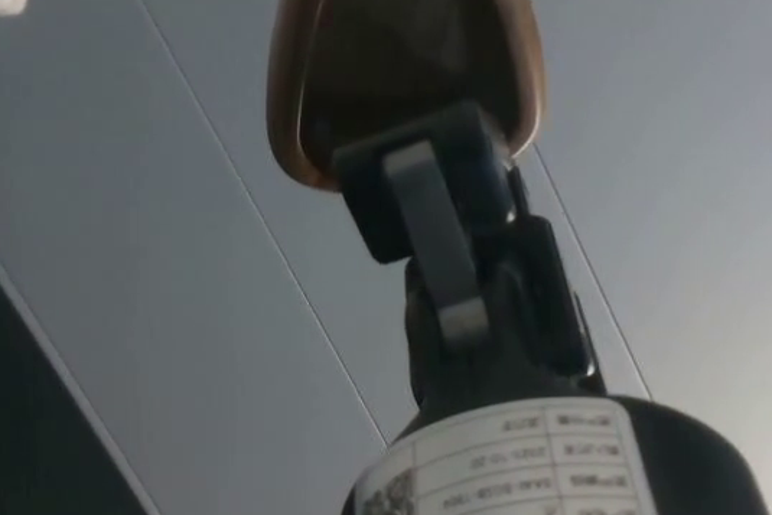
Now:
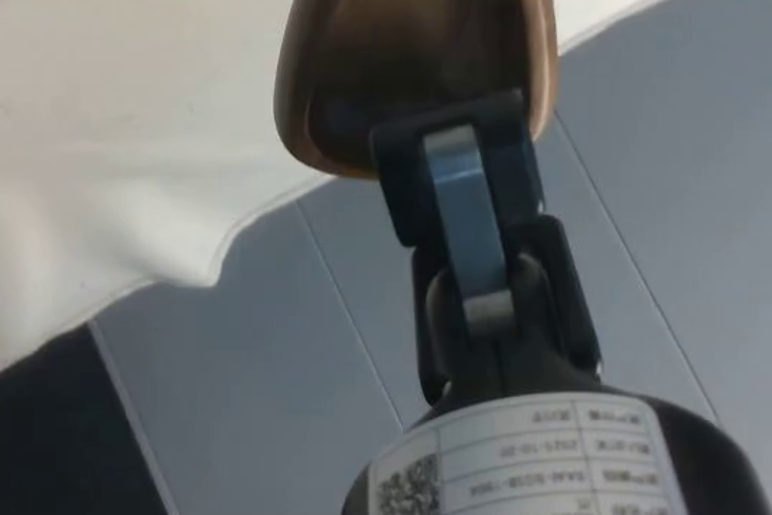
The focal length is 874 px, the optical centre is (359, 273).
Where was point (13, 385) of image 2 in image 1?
out of view
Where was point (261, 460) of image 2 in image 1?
[83, 201]
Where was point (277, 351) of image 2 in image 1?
[88, 84]
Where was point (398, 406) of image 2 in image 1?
[225, 139]
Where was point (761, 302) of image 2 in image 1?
[577, 19]
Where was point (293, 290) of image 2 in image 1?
[98, 15]
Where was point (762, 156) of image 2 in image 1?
out of view
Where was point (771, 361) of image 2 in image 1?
[582, 78]
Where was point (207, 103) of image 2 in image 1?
out of view
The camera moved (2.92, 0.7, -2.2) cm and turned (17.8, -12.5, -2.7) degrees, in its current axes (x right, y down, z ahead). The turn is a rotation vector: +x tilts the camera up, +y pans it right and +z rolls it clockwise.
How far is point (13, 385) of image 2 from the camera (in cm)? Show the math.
In image 1: out of view, so can't triangulate
Depth ≈ 126.1 cm
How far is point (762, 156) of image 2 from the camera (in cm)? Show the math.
In image 1: out of view, so can't triangulate
Depth ≈ 114.4 cm
